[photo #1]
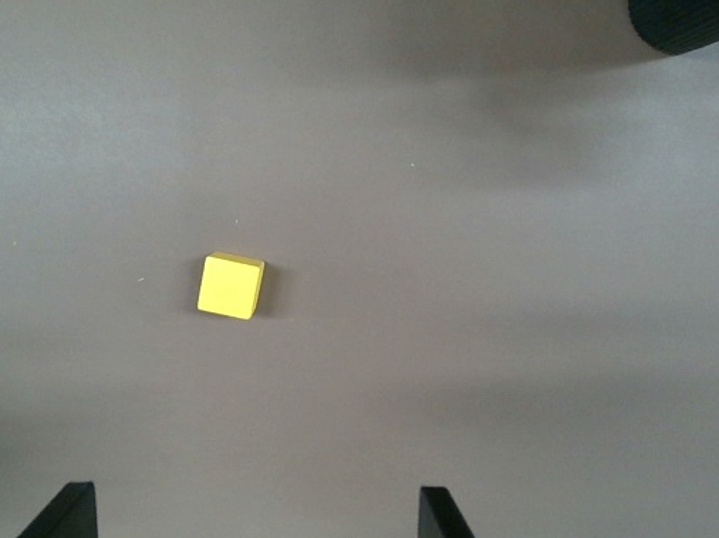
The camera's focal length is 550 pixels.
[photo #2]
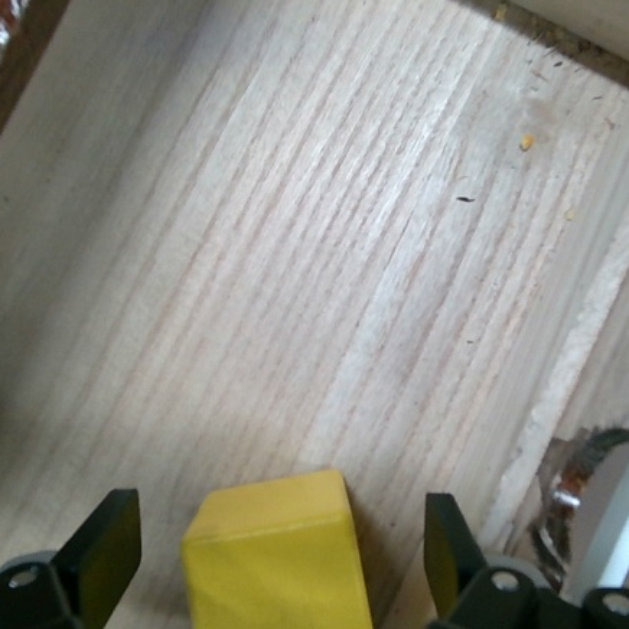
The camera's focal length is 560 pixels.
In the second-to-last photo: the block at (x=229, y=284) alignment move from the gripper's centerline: left by 4.8 cm, up by 3.6 cm
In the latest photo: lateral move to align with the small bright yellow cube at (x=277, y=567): left by 0.3 cm
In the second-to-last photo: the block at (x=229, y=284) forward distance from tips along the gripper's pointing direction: 33.3 cm
